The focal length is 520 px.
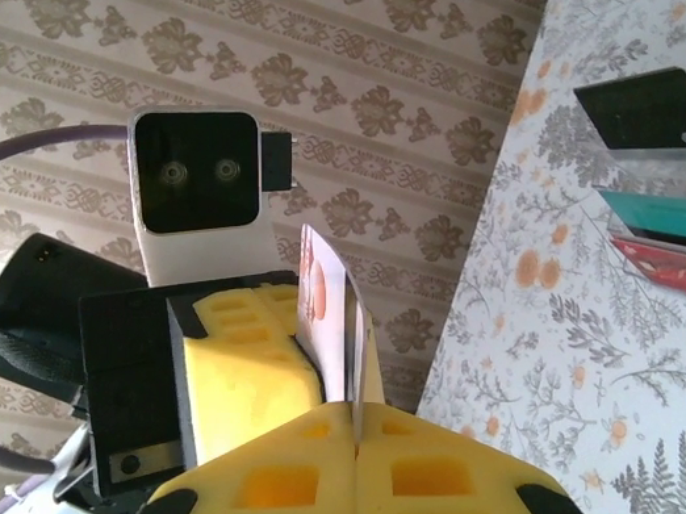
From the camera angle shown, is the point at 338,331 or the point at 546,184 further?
the point at 546,184

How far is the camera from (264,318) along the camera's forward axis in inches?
5.52

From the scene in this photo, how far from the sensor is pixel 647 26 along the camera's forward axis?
0.427 metres

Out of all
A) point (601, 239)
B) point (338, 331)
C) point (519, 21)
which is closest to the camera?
point (338, 331)

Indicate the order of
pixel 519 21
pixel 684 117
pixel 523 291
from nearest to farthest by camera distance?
1. pixel 684 117
2. pixel 523 291
3. pixel 519 21

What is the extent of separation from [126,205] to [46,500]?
16.73 inches

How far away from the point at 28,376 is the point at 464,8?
64.8 centimetres

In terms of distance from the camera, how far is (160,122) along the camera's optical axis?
16.7 centimetres

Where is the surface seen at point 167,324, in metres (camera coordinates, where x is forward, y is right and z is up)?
(0.172, -0.058, -0.022)

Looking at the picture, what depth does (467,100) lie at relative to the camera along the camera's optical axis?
0.689 m

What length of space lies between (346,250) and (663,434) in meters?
0.445

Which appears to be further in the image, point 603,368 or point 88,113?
point 88,113

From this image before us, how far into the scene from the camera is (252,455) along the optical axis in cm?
7.3

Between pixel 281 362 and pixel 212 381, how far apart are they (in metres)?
0.018

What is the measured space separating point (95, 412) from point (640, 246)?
0.307 m

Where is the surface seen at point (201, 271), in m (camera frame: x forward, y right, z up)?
(0.185, -0.050, -0.005)

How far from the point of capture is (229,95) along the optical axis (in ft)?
2.104

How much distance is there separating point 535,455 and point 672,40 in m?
0.361

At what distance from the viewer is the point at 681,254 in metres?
0.282

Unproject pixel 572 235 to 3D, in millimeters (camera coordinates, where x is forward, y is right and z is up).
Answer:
(466, 210, 19)

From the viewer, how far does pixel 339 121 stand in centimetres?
66.9

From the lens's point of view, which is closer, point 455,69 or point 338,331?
point 338,331

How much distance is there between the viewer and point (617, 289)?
397 millimetres
